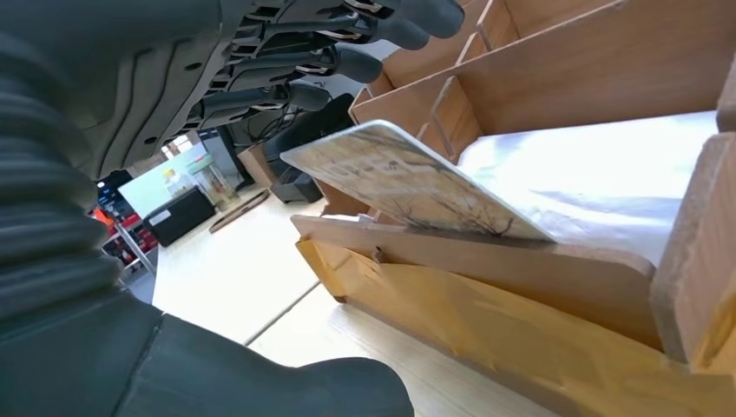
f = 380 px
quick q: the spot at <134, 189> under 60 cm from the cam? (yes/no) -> No
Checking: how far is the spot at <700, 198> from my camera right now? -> 6.0 cm
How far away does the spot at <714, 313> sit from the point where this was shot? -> 6.4 cm
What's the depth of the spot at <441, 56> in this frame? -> 21.5 cm
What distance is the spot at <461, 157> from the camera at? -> 16.1 cm
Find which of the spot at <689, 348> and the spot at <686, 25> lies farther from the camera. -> The spot at <686, 25>
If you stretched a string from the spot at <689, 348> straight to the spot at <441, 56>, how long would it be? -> 19.0 cm
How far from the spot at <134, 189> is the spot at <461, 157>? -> 151.2 cm
